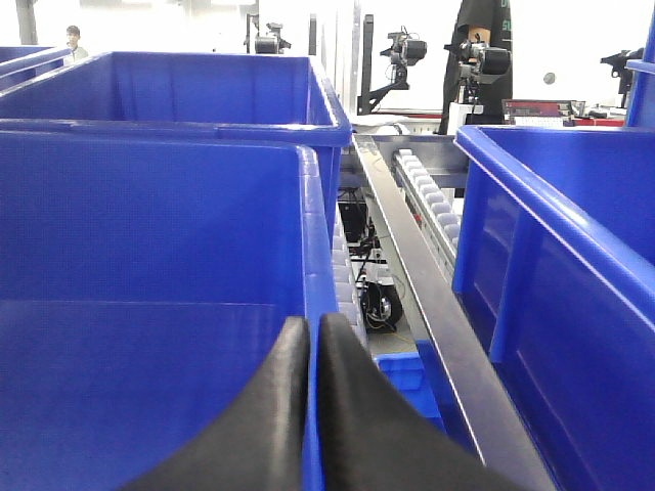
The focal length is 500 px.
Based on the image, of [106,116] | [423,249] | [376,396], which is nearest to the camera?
[376,396]

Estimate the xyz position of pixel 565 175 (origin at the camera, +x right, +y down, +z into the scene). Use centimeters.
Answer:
(23.5, -4.5, 48.0)

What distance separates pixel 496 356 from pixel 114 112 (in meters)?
0.691

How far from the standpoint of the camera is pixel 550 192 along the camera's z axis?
323 mm

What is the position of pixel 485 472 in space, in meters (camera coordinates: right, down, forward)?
(0.020, 0.030, 0.061)

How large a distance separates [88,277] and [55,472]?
18.5 cm

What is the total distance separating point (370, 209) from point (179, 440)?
460 mm

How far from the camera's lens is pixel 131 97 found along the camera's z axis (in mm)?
848

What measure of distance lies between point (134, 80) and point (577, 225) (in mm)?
753

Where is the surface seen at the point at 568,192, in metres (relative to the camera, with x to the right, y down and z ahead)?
(0.242, -0.029, 0.488)

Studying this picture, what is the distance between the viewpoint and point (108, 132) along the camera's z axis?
0.418 meters

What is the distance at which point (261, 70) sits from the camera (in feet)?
2.816

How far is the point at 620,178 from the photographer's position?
485mm

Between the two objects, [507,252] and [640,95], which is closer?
[507,252]

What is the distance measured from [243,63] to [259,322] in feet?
1.764

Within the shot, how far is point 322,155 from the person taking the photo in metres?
0.448

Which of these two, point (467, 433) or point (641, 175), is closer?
point (467, 433)

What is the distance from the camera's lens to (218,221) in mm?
442

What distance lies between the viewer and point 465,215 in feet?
1.580

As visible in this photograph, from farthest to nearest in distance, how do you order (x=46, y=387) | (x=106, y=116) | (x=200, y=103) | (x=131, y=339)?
(x=200, y=103) → (x=106, y=116) → (x=131, y=339) → (x=46, y=387)

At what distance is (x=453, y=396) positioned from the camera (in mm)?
375

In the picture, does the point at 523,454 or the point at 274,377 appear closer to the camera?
the point at 274,377
